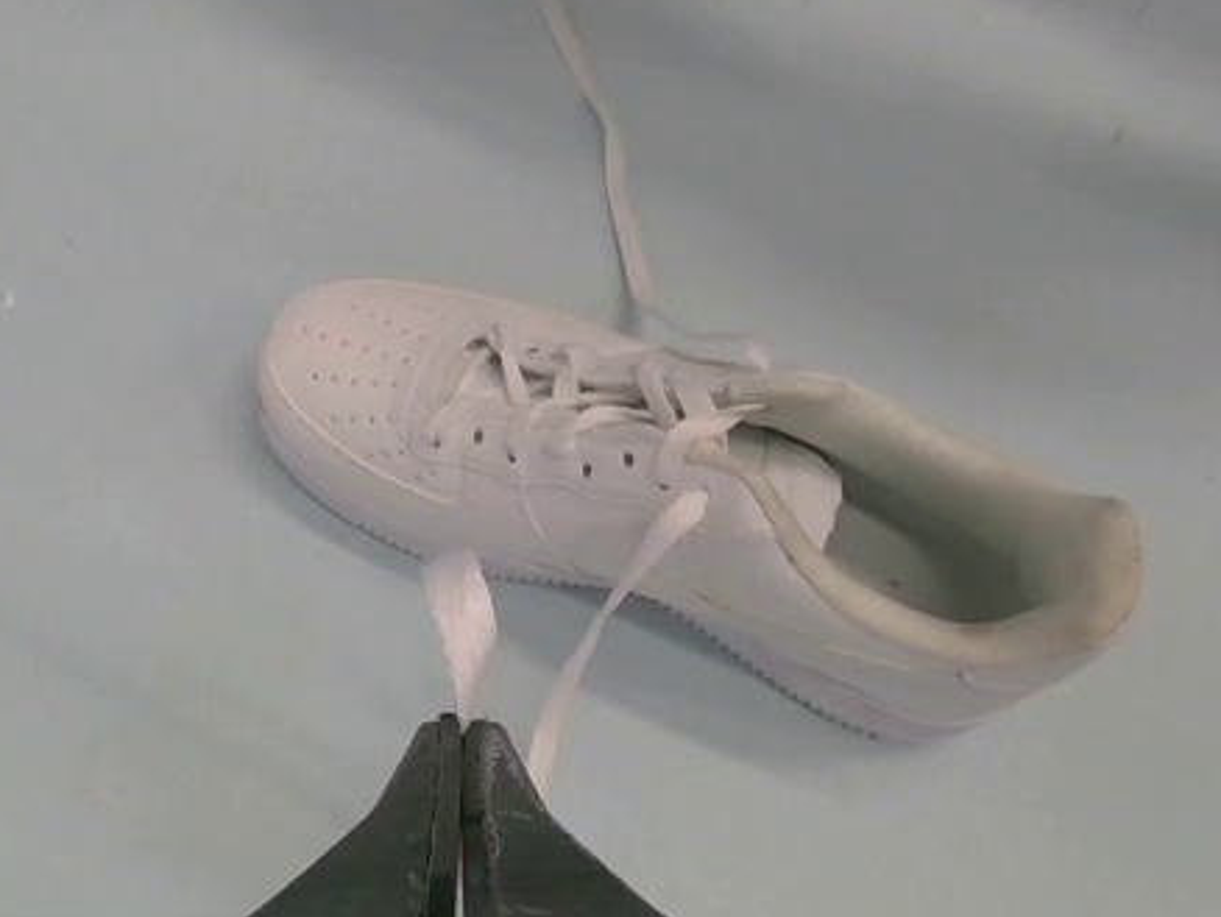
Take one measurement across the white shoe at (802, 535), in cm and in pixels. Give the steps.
Physical span ≈ 26.5 cm
Edge pixels: (276, 326), (1097, 653)
Span in the image = √((1097 - 276)² + (653 - 326)²) = 884 px
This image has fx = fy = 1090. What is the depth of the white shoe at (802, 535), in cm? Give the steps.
Distance from the camera = focal length × physical span / span in the image = 1090 × 26.5 / 884 = 32.7 cm
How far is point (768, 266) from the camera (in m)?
0.42
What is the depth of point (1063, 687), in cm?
37.6
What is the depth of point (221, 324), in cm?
42.8
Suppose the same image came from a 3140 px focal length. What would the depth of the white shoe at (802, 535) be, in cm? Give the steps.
Distance from the camera = focal length × physical span / span in the image = 3140 × 26.5 / 884 = 94.1 cm
